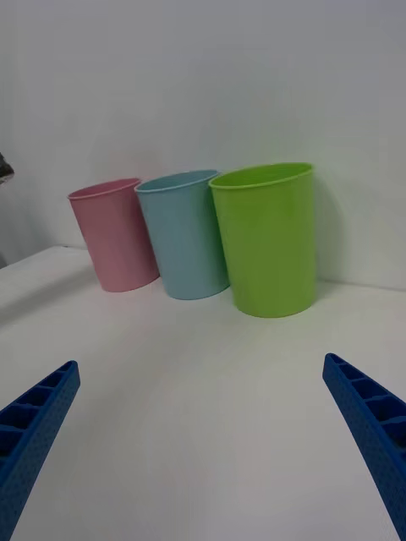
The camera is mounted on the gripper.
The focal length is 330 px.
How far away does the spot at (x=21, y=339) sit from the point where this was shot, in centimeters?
Maybe 63.7 centimeters.
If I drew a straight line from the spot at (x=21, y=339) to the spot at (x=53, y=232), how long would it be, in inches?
roughly 23.7 inches
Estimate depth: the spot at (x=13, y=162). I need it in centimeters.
I'd estimate 107.5 centimeters.
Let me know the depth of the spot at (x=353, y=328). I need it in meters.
Maybe 0.474 meters.
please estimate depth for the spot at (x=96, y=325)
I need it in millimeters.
Depth: 622 millimeters.
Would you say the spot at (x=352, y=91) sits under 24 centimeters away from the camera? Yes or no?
No
